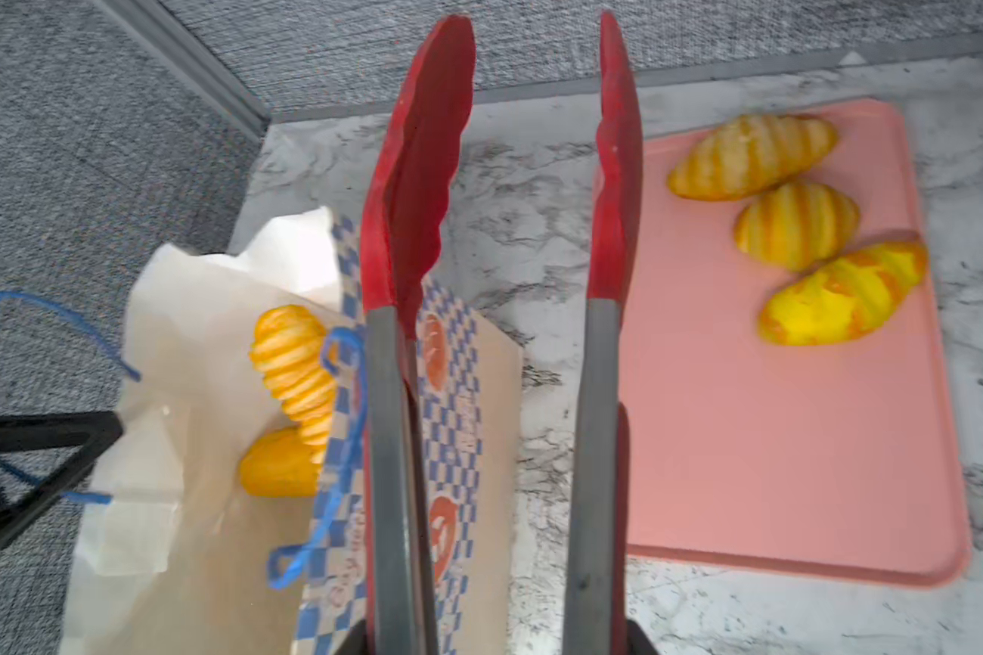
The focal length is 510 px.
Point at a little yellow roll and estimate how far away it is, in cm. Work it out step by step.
Location: (839, 302)
Edges: (829, 263), (864, 334)
Apparent span = √((864 − 829)² + (334 − 263)²) = 79 px
Actual span ≈ 5.8 cm
Distance from the camera = focal length × actual span ÷ apparent span = 510 × 5.8 ÷ 79 = 37.4 cm
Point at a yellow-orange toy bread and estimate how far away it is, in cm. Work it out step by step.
Location: (754, 151)
Edges: (735, 119), (765, 187)
Apparent span = √((765 − 735)² + (187 − 119)²) = 74 px
Actual span ≈ 6.3 cm
Distance from the camera = focal length × actual span ÷ apparent span = 510 × 6.3 ÷ 74 = 43.4 cm
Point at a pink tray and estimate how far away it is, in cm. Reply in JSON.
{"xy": [794, 450], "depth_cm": 40.4}
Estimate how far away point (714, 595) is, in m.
0.402
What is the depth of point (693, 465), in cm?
43.0
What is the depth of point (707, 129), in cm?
50.4
